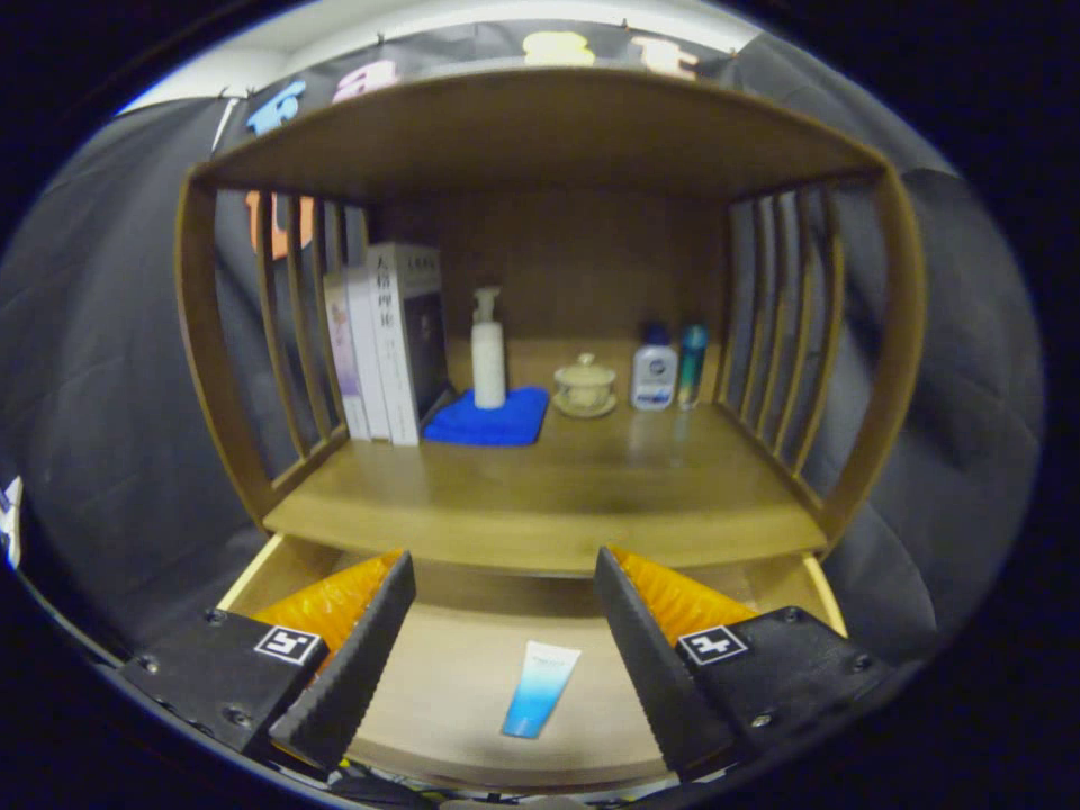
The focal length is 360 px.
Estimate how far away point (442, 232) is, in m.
0.453
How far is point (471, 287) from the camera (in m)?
0.488
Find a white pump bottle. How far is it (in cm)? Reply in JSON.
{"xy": [488, 351], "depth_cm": 48.0}
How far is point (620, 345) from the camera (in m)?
0.501
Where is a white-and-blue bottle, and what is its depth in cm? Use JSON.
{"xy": [654, 369], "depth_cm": 47.4}
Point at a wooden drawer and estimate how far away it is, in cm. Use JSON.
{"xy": [458, 675], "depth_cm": 23.4}
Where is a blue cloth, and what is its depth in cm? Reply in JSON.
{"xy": [492, 419], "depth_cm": 45.5}
